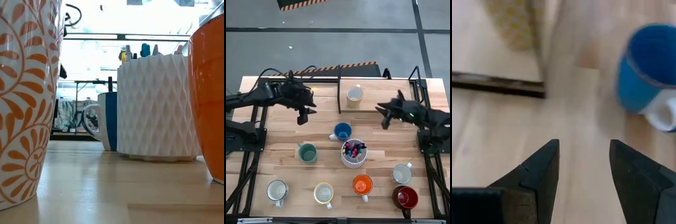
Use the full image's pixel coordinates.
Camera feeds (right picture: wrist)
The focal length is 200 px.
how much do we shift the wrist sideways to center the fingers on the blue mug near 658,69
11.1 centimeters right
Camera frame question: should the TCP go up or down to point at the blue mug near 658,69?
Up
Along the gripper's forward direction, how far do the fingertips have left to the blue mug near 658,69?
18.1 centimeters
